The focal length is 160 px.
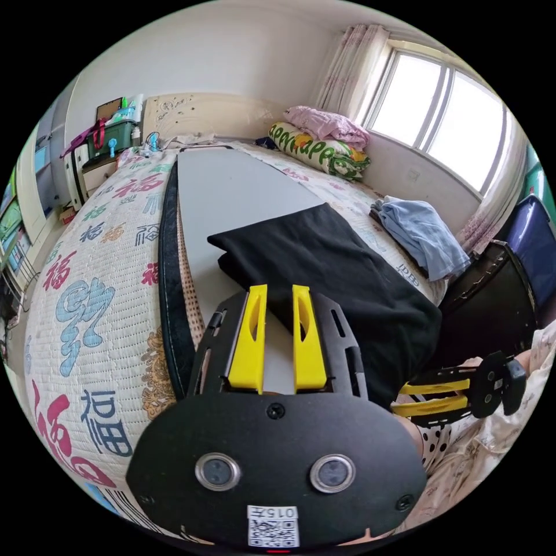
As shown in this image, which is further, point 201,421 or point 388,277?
point 388,277

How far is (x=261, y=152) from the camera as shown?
5.029ft

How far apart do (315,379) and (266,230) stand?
31.8 cm

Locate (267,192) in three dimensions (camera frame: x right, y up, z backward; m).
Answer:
(-0.052, 0.382, -0.624)

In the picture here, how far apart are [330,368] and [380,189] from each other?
7.723ft

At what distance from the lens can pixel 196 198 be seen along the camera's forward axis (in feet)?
1.59

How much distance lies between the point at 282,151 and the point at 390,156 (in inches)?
55.89

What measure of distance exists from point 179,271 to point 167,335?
139 mm

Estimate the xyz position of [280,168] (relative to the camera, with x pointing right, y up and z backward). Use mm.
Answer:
(2, 846, -1033)

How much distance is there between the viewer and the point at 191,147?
4.133 feet

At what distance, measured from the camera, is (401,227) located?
0.68 metres

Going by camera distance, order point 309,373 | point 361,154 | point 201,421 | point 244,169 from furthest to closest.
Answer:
1. point 361,154
2. point 244,169
3. point 309,373
4. point 201,421

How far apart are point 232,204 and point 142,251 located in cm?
31.9

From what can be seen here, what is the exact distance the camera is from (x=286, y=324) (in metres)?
0.27

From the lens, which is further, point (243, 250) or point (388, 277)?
point (388, 277)

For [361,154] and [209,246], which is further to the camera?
[361,154]

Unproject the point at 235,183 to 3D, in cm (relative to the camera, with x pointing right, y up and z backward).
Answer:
(-19.6, 43.9, -62.7)

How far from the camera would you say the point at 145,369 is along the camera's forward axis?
18.7cm

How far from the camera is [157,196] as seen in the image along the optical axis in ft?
1.62

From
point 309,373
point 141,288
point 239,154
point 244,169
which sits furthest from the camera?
point 239,154

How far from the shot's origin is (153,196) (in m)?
0.49

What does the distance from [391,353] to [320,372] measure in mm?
313

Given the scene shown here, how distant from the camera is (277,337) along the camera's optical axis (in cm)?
26.4
